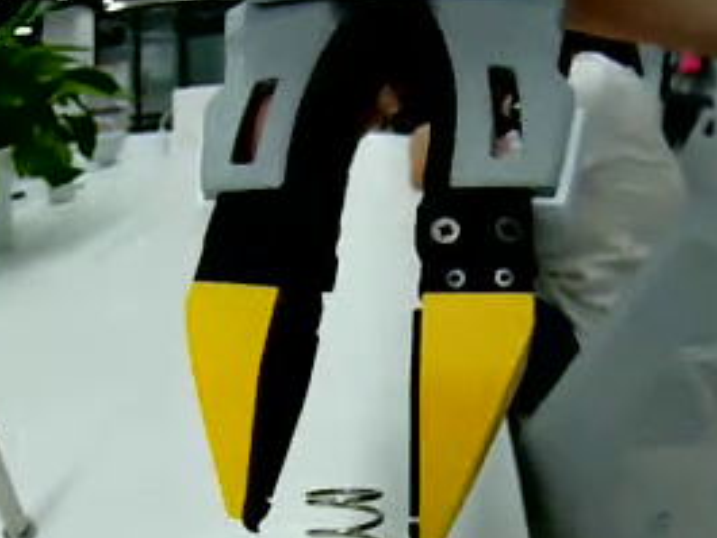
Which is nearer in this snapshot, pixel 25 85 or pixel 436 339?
pixel 436 339

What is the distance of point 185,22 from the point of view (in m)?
5.545

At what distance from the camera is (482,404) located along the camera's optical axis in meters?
0.095

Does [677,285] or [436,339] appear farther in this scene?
[677,285]

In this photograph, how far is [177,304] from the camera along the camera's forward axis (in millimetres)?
452

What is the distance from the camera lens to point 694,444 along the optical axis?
19.9 cm

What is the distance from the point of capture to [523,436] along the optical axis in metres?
0.301

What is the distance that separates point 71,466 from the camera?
25.5 cm

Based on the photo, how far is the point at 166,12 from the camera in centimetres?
551.4

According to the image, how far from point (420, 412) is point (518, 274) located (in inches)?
1.22

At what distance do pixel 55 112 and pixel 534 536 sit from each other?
2.027 ft

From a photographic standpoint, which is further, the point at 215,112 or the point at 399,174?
the point at 399,174

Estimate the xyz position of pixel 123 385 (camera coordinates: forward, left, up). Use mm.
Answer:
(332, 147, -68)

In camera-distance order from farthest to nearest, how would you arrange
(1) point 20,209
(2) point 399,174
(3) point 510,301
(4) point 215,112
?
(2) point 399,174, (1) point 20,209, (4) point 215,112, (3) point 510,301

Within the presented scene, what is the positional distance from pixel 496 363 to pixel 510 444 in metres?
0.217

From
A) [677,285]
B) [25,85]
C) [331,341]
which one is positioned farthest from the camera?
[25,85]

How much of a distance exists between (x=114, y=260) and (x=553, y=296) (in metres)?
0.695

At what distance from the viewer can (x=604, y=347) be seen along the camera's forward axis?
0.905 feet

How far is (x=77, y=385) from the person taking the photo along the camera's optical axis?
0.329m

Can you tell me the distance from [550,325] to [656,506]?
0.739 metres

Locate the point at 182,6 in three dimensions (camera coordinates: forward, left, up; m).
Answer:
(5.538, 1.795, 2.919)

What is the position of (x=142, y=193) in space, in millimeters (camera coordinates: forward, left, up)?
(871, 340, 133)

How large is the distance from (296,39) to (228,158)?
3.7cm
